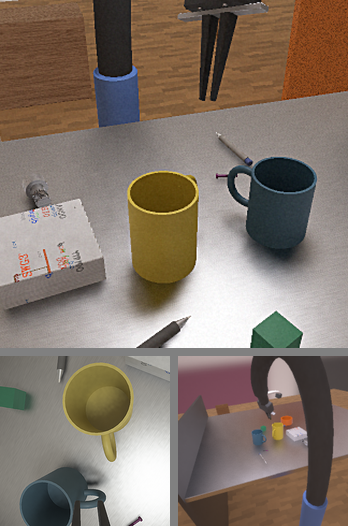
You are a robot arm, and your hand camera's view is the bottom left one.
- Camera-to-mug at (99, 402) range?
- Around 291 millimeters.
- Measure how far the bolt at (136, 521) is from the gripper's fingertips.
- The gap is 197 millimeters.
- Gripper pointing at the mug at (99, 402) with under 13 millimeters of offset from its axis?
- No.
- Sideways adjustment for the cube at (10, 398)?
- About 116 millimeters to the left, I think.
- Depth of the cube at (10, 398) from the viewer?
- I'd estimate 301 millimeters.
